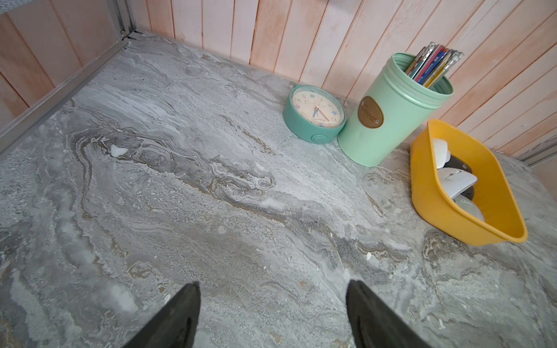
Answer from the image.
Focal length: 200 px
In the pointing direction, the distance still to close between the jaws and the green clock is 12.4 inches.
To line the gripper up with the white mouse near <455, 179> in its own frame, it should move 12.5 inches to the right and 2.7 inches down.
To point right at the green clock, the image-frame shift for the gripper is up.
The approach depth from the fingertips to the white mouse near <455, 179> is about 9.5 inches.
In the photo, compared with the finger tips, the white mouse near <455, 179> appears higher.
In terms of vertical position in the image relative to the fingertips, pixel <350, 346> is further down.
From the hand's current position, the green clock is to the right.
